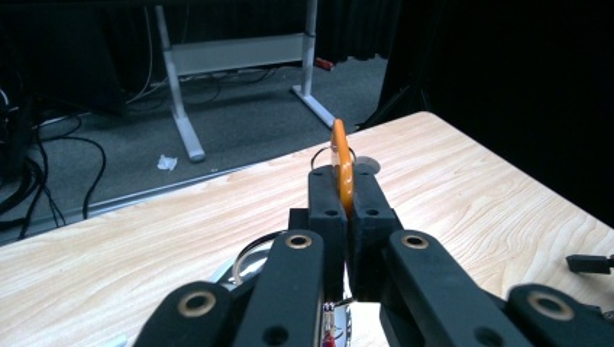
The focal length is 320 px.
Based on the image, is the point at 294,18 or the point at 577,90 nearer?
the point at 577,90

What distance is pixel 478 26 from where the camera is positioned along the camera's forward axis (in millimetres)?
1154

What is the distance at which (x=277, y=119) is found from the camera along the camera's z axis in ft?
5.778

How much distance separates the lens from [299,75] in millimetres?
2175

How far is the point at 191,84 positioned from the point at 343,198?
6.810 feet

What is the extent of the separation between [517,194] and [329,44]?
2008mm

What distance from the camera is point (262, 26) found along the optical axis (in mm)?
1820

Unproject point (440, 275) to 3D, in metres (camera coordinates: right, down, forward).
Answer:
(0.026, 0.020, 0.061)

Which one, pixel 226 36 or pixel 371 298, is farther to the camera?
pixel 226 36

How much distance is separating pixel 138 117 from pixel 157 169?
17.70 inches

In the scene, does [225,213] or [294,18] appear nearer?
[225,213]

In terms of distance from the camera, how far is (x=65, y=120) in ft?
5.182

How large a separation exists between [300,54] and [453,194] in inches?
58.18

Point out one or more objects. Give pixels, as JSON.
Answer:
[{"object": "orange tag", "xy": [342, 168]}]

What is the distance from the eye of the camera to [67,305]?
32.9 cm

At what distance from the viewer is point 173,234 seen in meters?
0.406

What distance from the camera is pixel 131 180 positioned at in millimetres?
1329

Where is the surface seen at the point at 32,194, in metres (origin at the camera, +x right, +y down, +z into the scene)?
(-1.083, 0.081, 1.229)
